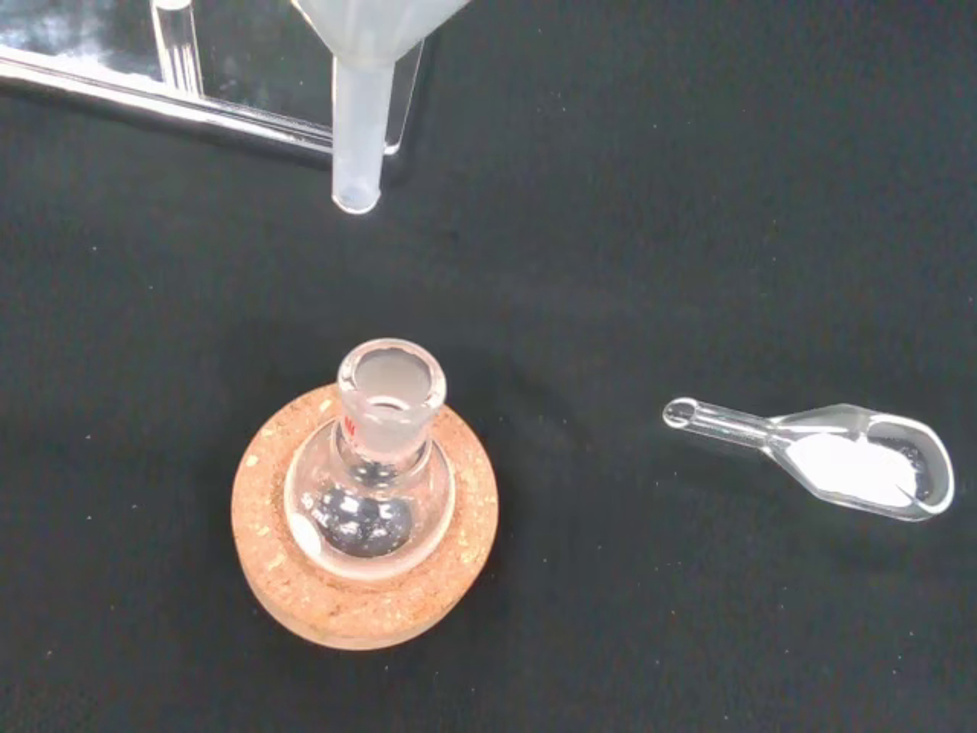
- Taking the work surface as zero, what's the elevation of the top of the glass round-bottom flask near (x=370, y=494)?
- 8.4 cm
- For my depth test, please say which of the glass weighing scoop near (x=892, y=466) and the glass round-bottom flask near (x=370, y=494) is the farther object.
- the glass weighing scoop
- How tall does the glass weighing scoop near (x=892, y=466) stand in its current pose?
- 1.7 cm
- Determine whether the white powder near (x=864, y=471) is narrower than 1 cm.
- no
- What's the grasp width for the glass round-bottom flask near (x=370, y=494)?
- 4.4 cm
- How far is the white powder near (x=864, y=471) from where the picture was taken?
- 33.9 cm
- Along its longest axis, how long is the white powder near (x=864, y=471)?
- 4.9 cm
